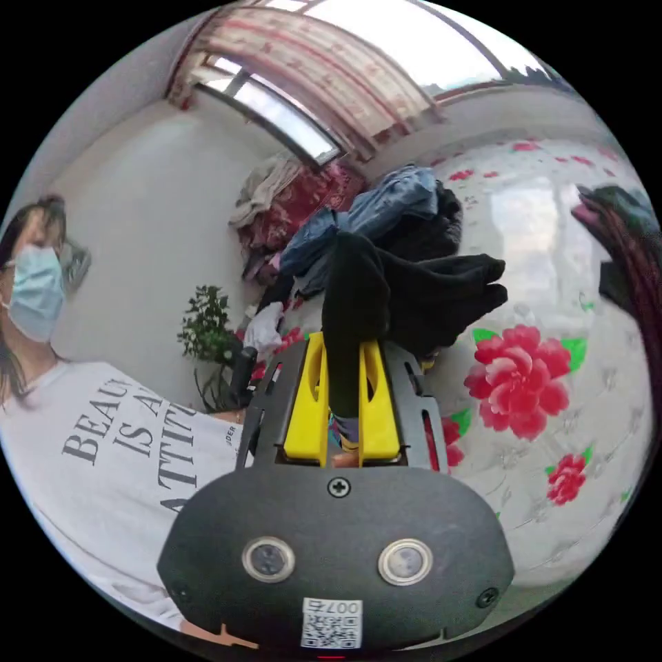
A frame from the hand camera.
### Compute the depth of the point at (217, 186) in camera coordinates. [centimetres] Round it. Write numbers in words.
One hundred twenty-four centimetres

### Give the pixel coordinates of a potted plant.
(207, 338)

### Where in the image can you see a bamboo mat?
Not in the image

